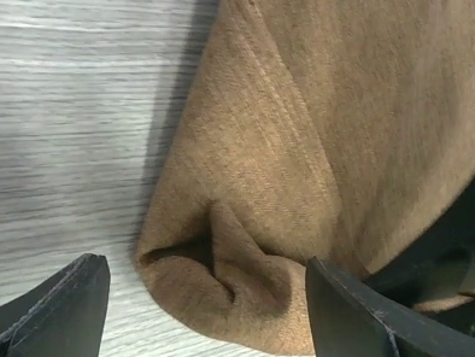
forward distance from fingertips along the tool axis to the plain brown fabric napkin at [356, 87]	0.095 m.
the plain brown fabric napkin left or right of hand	Right.
